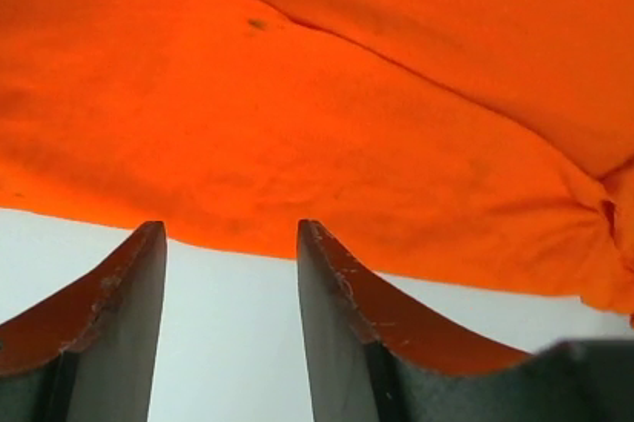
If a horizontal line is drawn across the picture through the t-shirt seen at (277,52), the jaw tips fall below it.
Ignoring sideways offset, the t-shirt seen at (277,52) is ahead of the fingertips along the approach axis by 10 centimeters.
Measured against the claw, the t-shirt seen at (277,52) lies right.
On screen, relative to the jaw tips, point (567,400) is lower.
